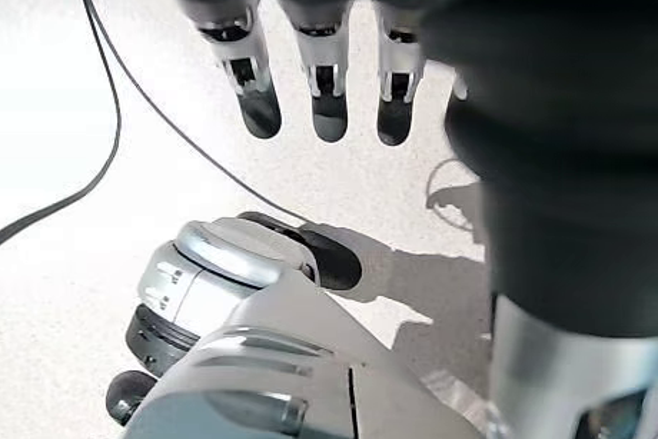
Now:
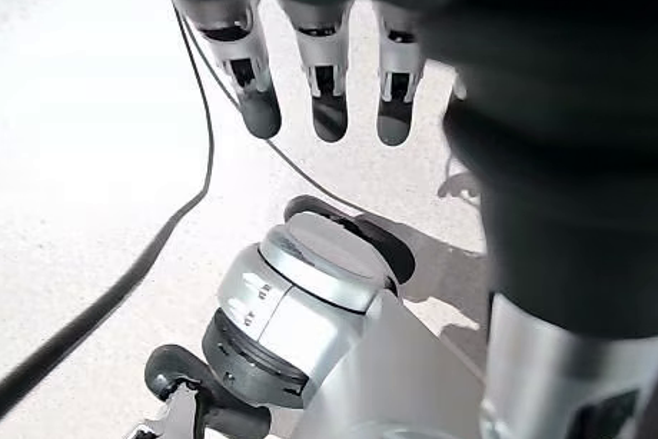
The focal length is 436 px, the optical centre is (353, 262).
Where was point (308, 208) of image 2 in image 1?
[250, 218]
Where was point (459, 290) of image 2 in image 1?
[407, 288]
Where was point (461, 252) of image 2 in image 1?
[404, 251]
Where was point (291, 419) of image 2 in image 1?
hidden
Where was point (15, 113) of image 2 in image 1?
out of view
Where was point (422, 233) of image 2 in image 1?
[366, 238]
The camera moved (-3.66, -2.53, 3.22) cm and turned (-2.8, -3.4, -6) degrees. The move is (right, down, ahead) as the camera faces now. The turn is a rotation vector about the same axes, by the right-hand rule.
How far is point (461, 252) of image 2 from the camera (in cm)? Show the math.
In image 1: (404, 251)
Lens distortion: small
Without the rotation = (404, 251) rotated by (2.8, 3.4, 6) degrees = (433, 236)
Disparity in x = 433 − 461 = -28 px
Pixels from centre = 433 − 353 = 80 px
Depth = (focal length × move right − pixels from centre × move ahead) ÷ disparity = (436 × (-3.66) − 80 × 3.22) ÷ (-28) = (-1595.76 − 257.6) ÷ (-28) = -1853.36 ÷ (-28) = 66.2 cm
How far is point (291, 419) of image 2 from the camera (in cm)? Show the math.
In image 1: hidden, so can't triangulate
Depth by eye ≈ 69.2 cm
